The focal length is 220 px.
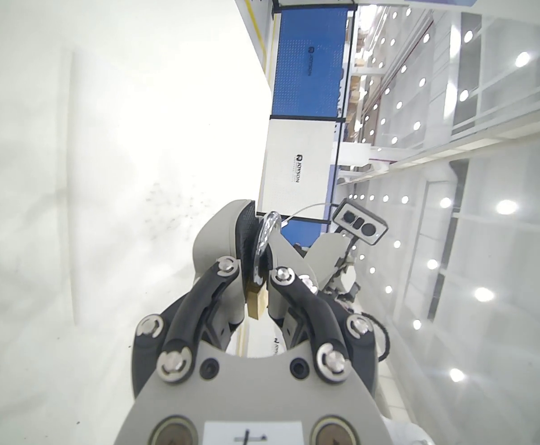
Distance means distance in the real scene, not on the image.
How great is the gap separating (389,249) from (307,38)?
5.27 meters

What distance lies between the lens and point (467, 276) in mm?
3935

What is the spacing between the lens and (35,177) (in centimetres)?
11.1

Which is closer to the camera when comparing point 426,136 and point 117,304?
point 117,304

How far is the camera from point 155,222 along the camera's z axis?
0.730 feet

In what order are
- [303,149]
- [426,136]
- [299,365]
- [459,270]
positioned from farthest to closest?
[426,136] → [459,270] → [303,149] → [299,365]

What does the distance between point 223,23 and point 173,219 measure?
285 mm

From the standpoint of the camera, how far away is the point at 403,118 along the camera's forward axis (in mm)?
5357

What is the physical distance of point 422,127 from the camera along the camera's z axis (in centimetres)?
480.9

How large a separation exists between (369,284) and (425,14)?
655.4 cm

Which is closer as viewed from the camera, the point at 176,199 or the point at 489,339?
the point at 176,199

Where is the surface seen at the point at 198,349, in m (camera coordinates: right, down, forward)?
(-0.022, 0.039, 0.064)

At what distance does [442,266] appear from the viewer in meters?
4.42

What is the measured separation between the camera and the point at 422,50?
15.252 ft

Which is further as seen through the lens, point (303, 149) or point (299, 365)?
point (303, 149)

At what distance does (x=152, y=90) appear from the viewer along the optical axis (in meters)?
0.19

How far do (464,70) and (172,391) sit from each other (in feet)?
19.48

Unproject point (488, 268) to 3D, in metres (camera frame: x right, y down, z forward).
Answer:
(3.748, 0.793, 3.579)

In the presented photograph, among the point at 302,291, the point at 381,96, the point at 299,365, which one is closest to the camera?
the point at 299,365

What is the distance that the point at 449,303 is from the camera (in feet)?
13.81

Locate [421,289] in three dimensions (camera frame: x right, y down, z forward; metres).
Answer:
(3.412, 1.517, 4.853)

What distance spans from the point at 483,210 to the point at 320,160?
10.706 ft

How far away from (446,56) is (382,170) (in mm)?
2599
